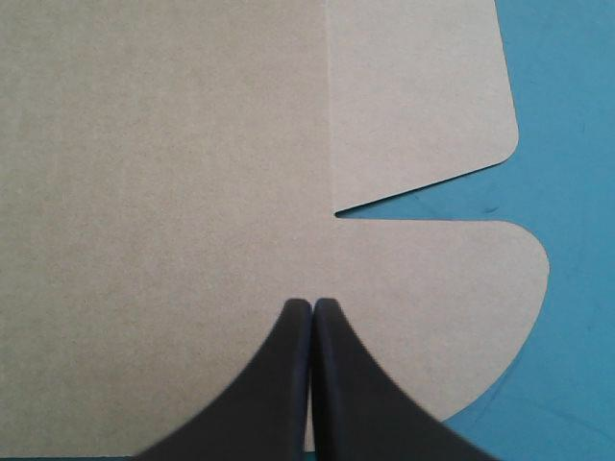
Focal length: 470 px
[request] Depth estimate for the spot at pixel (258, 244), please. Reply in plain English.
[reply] Measured from the camera, the spot at pixel (258, 244) is 8.6 in away.
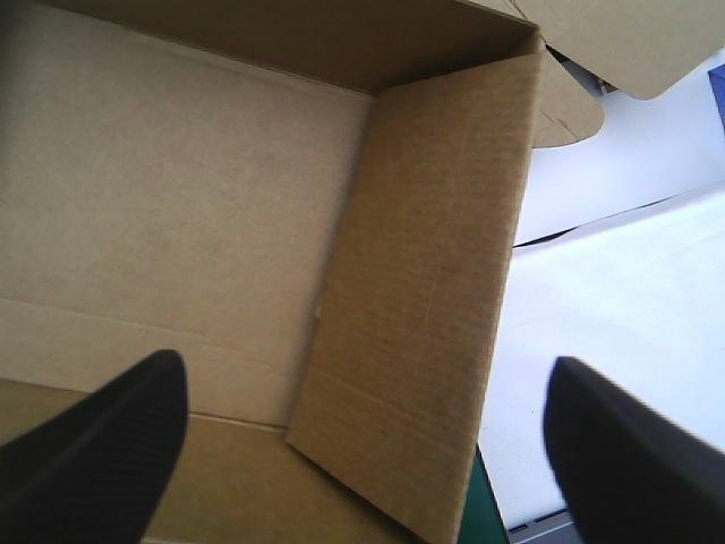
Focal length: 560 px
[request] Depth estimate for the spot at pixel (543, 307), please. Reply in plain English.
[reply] Measured from the camera, the spot at pixel (543, 307) is 19.3 in away.
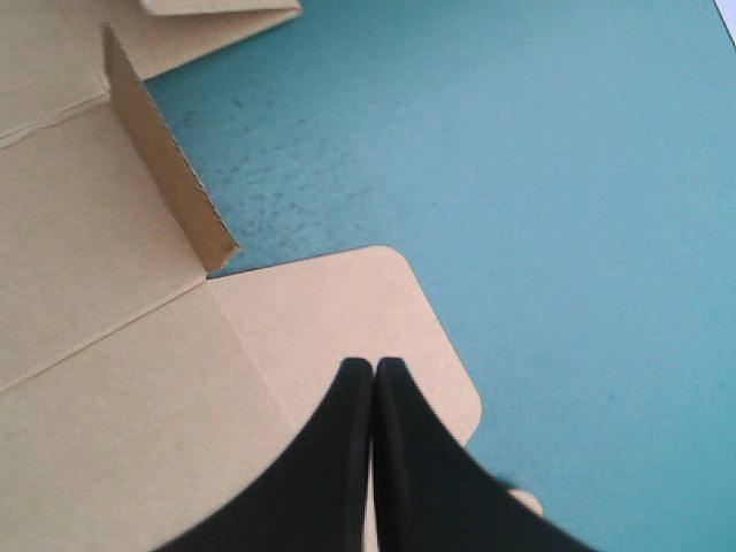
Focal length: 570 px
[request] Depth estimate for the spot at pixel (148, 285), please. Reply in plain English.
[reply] Measured from the camera, the spot at pixel (148, 285) is 10.9 in away.
